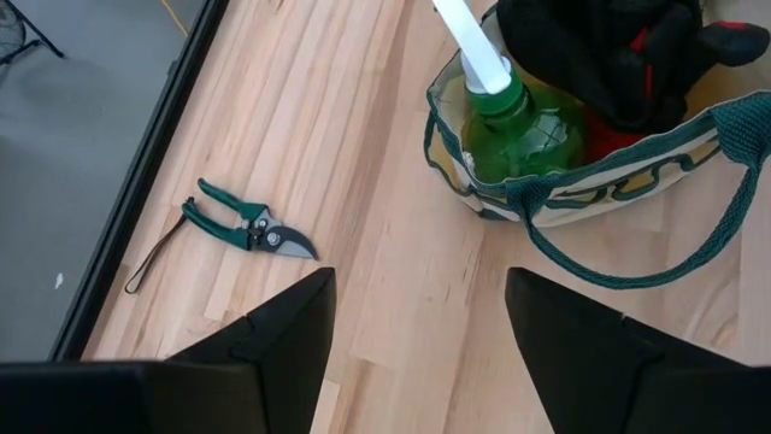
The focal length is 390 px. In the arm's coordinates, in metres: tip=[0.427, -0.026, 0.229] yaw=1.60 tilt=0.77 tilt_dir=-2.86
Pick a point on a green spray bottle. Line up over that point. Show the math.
Green spray bottle: at (518, 125)
Spot straight below the gripper: (470, 347)
Offset right in the image: about 0.048 m
Offset up in the image: about 0.124 m
Image right, in the arm's axes = (cos(yaw), sin(yaw)) = (cos(1.60), sin(1.60)) = (-0.029, 1.000)
Image up, in the arm's axes = (-sin(yaw), cos(yaw)) = (-1.000, -0.029)
Move = offset right * image right + offset up * image up = 0.048 * (-0.029, 1.000) + 0.124 * (-1.000, -0.029) = (-0.125, 0.044) m
Goal = tip + move = (0.427, -0.026) + (-0.125, 0.044) = (0.302, 0.018) m
Length of the move = sqrt((-0.125)^2 + 0.044^2) = 0.133 m
Lined up to begin with (within 0.02 m)? 0.133 >= 0.02, so no
